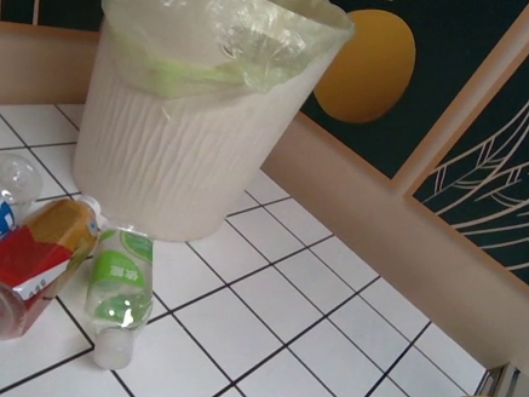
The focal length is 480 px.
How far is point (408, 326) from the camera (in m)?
0.689
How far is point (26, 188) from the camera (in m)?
0.526
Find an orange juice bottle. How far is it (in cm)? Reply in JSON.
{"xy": [5, 287], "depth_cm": 36.9}
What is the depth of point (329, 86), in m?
0.817
